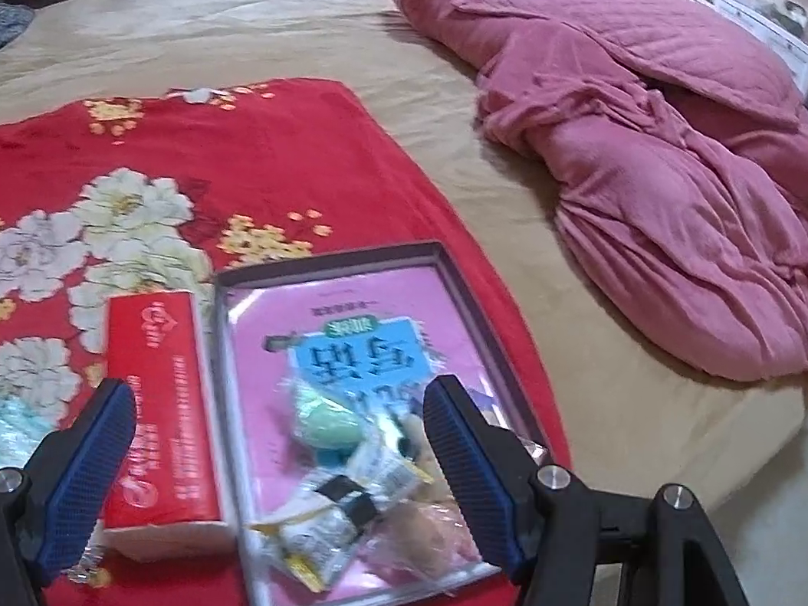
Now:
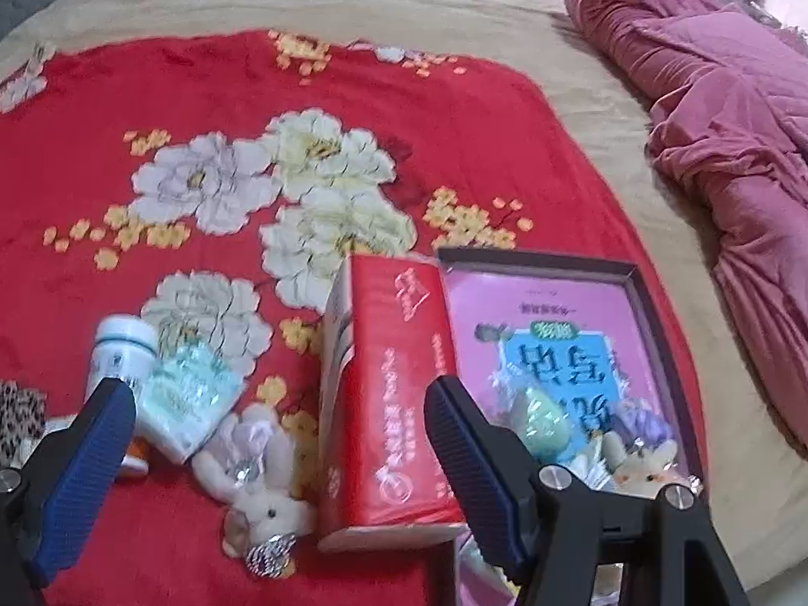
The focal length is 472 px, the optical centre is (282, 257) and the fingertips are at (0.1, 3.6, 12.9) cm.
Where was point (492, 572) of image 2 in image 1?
[293, 567]
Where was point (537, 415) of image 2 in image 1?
[312, 412]
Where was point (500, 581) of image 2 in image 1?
[300, 573]
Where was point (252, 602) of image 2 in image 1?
out of view
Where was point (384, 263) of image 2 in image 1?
[135, 300]
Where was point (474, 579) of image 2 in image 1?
[282, 576]
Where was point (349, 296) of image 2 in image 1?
[107, 336]
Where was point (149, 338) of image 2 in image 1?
out of view
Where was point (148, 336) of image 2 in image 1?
out of view
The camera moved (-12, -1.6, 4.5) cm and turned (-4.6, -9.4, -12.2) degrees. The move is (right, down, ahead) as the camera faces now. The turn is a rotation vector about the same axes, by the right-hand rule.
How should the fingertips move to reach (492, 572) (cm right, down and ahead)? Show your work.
In image 1: (293, 567)
Lens distortion: too large to triangulate
Estimated depth ≈ 21.7 cm
Right of the camera ≈ 12.7 cm
Down from the camera ≈ 19.0 cm
From the fingertips = (right, down, depth) - fingertips = (12.7, 19.0, 21.7) - (0.1, 3.6, 12.9) = (12.6, 15.4, 8.8) cm
Would closing now pinch that exact spot? no
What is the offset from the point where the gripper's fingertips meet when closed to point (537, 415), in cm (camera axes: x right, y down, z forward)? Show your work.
In image 1: (312, 412)
Lens distortion: too large to triangulate
Estimated depth ≈ 26.5 cm
Right of the camera ≈ 16.8 cm
Down from the camera ≈ 10.4 cm
From the fingertips = (right, down, depth) - fingertips = (16.8, 10.4, 26.5) - (0.1, 3.6, 12.9) = (16.7, 6.8, 13.6) cm
Would closing now pinch that exact spot? no
